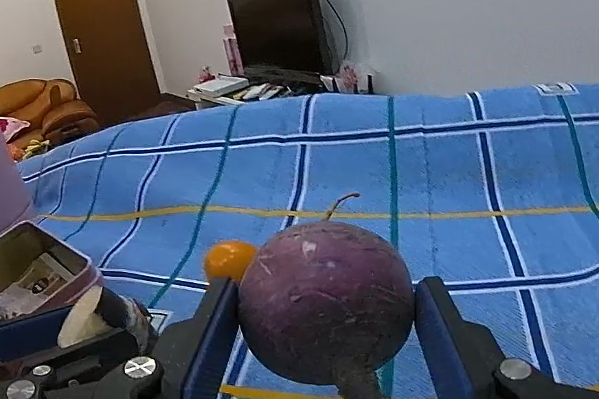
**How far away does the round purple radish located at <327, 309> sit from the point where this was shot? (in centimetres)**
10.0 centimetres

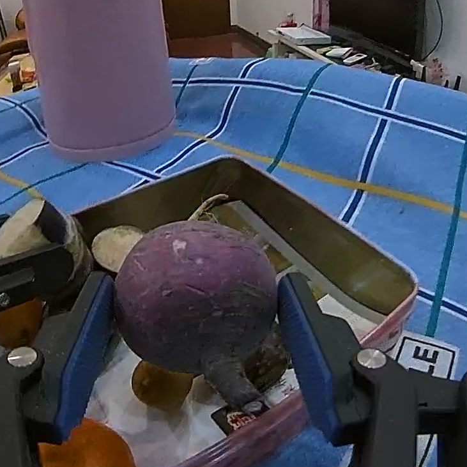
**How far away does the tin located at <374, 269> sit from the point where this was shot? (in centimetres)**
17.4 centimetres

